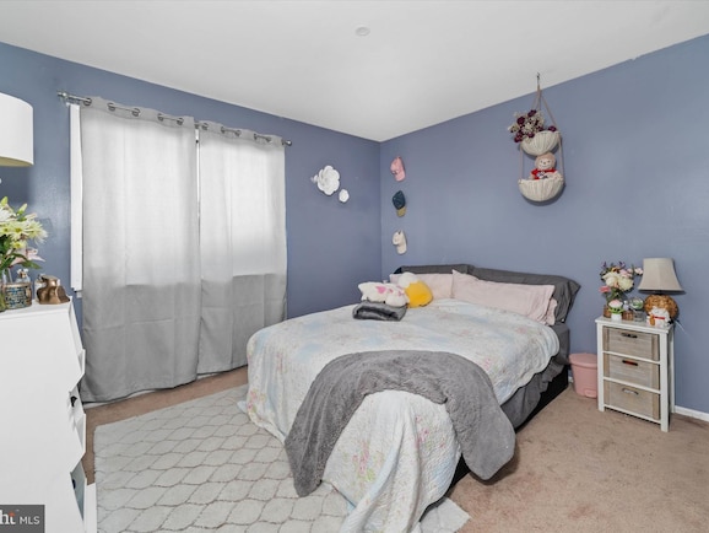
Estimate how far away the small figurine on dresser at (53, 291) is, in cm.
149.8
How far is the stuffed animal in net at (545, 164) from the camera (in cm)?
294.3
